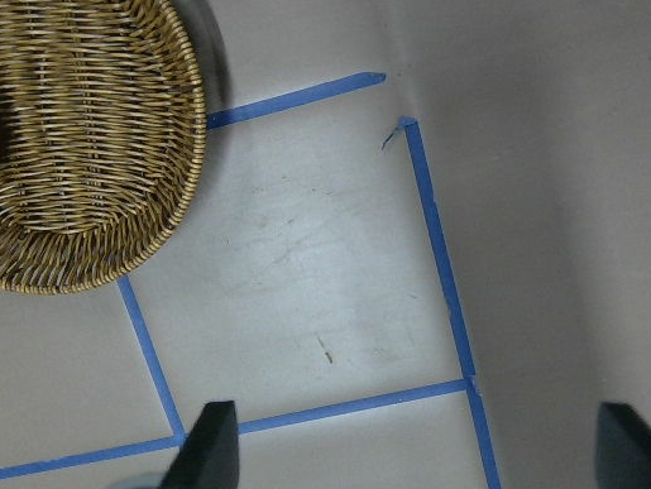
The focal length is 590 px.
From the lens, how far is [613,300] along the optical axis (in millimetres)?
412

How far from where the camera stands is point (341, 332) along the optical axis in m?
0.445

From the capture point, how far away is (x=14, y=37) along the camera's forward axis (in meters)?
0.401

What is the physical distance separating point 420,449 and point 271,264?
18.8cm

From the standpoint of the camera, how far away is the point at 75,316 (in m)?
0.468

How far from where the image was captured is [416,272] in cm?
42.4

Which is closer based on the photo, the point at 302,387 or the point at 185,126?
the point at 185,126

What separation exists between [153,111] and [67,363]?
217mm

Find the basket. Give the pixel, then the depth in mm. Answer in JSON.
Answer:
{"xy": [76, 113], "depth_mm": 412}

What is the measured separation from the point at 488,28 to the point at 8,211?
0.357 metres

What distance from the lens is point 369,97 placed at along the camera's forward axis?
0.391 meters

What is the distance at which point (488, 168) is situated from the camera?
39.5 cm

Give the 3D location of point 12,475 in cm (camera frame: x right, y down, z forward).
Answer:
(-26.6, 19.6, 52.3)

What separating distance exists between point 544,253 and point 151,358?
0.307 metres

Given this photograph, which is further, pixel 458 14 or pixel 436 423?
pixel 436 423

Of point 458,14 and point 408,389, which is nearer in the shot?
point 458,14

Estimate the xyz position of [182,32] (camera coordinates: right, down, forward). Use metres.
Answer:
(-0.086, -0.128, 0.359)

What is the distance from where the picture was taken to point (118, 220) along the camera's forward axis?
429 millimetres
